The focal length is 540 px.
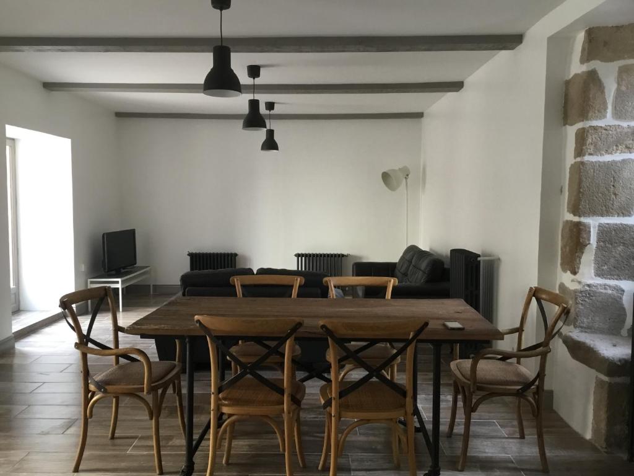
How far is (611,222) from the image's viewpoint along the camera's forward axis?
3242mm

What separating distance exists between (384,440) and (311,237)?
5196mm

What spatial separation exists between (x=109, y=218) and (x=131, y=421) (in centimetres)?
481

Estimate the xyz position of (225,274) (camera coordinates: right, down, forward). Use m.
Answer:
(-0.73, 0.29, 4.25)

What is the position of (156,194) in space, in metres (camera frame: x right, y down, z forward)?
(-2.40, -0.64, 8.06)

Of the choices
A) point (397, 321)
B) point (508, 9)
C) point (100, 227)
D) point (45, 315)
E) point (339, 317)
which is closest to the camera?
point (397, 321)

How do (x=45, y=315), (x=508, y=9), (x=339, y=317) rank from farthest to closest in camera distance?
(x=45, y=315) → (x=508, y=9) → (x=339, y=317)

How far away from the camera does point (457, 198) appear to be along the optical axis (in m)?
5.80

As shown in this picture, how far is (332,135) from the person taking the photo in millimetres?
8016

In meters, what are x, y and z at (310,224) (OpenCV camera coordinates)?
(-0.10, -0.20, 8.14)

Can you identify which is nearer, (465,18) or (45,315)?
(465,18)

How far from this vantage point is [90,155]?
6941 millimetres

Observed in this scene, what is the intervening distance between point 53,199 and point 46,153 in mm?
547

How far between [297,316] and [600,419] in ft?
5.93

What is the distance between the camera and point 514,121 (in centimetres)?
401

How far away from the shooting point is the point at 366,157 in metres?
8.04

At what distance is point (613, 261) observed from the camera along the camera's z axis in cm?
326

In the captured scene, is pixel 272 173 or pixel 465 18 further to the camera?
pixel 272 173

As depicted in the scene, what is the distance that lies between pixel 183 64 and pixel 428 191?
153 inches

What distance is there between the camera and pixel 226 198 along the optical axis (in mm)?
8094

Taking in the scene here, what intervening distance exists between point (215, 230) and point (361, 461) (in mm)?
5712

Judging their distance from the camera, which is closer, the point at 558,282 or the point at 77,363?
the point at 558,282

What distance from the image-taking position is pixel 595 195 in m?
3.25
